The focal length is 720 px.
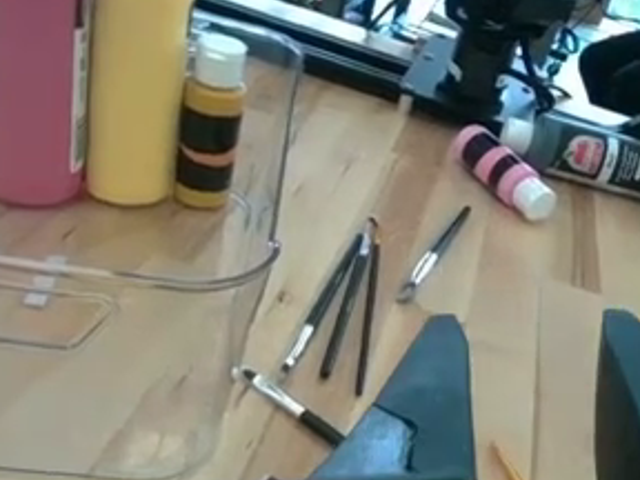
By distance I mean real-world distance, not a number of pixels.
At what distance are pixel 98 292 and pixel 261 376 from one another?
0.132m

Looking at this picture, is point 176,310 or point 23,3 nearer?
point 176,310

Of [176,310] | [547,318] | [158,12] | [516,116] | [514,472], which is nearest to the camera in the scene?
[176,310]

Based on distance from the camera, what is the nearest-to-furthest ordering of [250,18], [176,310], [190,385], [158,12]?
[176,310] → [190,385] → [158,12] → [250,18]

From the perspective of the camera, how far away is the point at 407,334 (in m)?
0.397

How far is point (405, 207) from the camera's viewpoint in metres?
0.513

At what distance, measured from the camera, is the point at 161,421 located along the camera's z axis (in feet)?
0.908

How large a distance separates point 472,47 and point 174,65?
32.4cm

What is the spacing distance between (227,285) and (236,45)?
0.736 ft

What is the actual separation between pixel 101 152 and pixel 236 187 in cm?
9.3

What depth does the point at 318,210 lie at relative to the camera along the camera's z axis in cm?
48.8

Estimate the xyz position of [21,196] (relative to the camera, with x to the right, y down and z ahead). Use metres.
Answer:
(-0.159, -0.024, 0.424)

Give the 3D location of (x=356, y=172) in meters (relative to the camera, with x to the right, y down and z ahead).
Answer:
(0.029, -0.051, 0.542)

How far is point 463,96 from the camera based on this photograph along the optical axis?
65.0 centimetres

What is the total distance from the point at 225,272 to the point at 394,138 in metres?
0.244

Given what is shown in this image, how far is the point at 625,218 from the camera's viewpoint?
1.856 feet

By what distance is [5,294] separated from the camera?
23.4cm

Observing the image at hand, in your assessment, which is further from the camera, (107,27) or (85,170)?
(85,170)

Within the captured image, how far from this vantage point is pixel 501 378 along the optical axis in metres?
0.379

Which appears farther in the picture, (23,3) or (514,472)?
(23,3)

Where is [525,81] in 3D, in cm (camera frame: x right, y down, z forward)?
(19.7, -15.3, 66.7)

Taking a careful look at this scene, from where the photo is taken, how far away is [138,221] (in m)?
0.440

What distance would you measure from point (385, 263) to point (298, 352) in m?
0.106
